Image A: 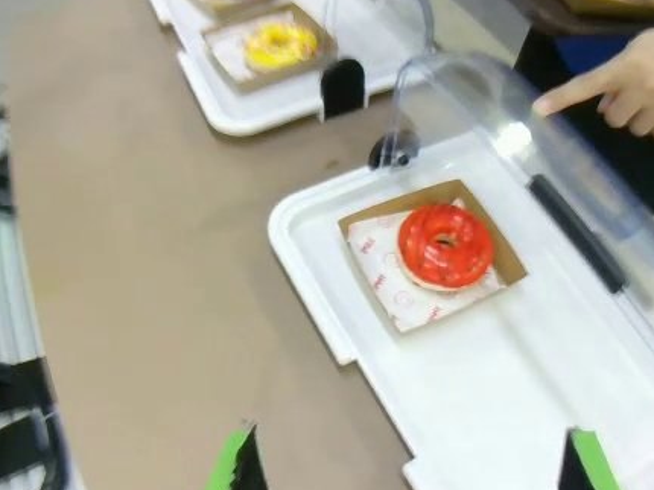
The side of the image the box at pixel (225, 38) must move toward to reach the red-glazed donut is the right.
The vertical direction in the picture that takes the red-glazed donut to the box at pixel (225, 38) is up.
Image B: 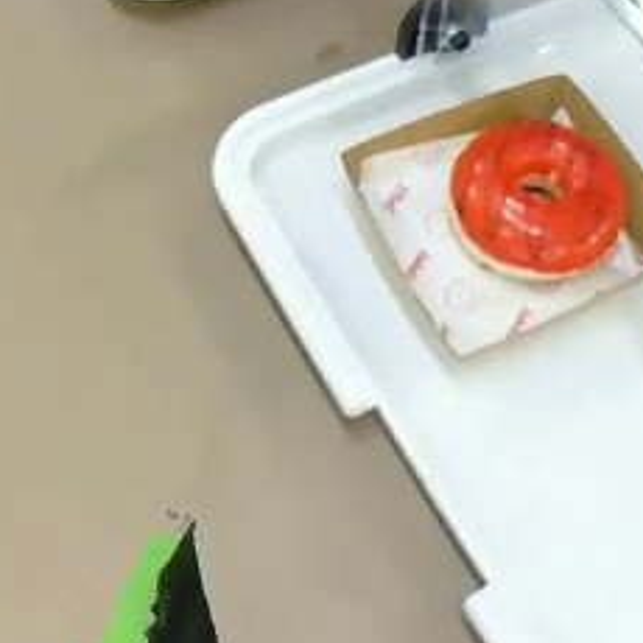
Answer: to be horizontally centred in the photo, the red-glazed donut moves left.
